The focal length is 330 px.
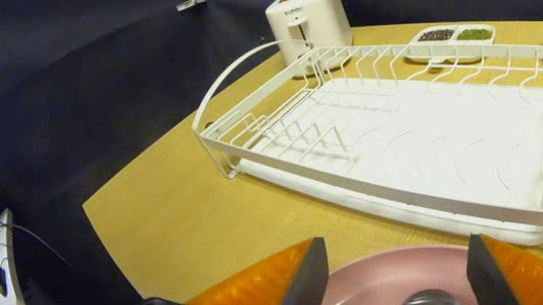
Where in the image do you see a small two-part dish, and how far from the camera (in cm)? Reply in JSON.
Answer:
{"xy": [455, 36], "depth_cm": 48.0}

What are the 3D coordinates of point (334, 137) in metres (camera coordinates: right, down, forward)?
(0.075, -0.020, 0.394)

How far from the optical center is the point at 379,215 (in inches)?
10.93

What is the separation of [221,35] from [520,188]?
100.5cm

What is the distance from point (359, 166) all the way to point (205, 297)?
10.22 inches

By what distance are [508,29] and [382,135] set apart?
0.384m

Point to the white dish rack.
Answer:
(390,199)

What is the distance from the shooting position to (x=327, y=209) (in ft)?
1.044

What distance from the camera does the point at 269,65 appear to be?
76.4 centimetres

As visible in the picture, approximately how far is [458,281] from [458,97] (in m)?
0.269

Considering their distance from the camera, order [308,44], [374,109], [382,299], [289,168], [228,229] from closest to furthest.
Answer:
[382,299], [289,168], [228,229], [374,109], [308,44]

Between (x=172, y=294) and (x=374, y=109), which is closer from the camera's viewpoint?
(x=172, y=294)

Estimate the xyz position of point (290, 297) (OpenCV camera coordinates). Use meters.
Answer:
(0.002, 0.057, 0.105)

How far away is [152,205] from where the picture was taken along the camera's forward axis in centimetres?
46.8

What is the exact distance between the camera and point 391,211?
27.3 centimetres

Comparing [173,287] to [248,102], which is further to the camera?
[248,102]

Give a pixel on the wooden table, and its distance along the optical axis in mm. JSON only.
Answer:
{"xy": [166, 218], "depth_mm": 425}

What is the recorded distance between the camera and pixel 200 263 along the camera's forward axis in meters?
0.331

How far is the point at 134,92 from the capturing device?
965 millimetres

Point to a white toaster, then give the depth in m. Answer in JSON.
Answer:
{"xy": [305, 20], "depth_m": 0.519}

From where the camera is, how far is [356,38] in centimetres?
67.1
